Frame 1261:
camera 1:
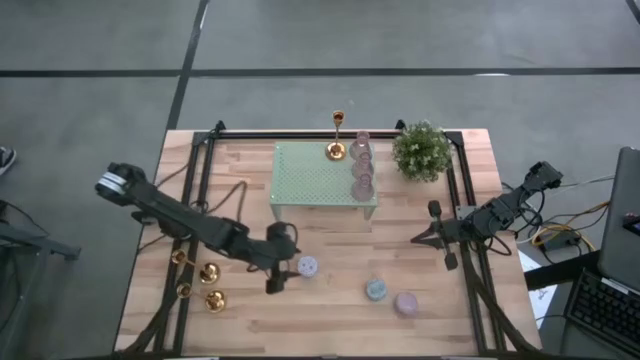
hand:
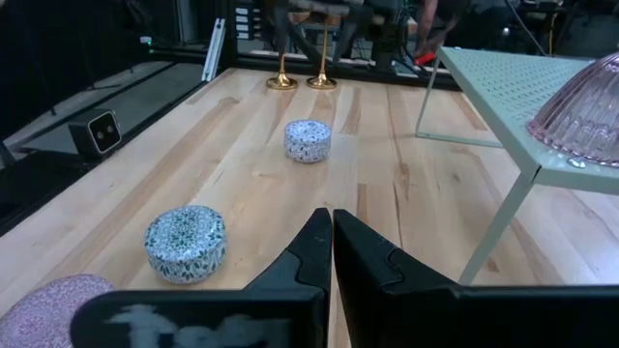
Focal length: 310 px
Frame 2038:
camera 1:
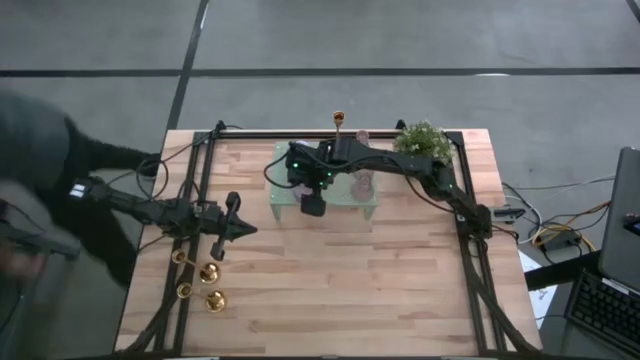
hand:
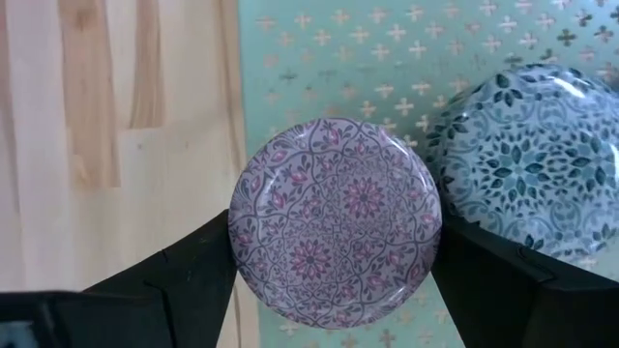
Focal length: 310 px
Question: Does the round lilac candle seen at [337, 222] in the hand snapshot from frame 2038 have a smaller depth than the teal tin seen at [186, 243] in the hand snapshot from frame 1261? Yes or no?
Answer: yes

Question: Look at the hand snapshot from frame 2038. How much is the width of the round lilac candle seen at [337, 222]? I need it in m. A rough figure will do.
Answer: around 0.06m

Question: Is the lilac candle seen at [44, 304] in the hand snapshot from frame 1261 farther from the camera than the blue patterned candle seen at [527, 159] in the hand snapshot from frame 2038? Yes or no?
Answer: yes

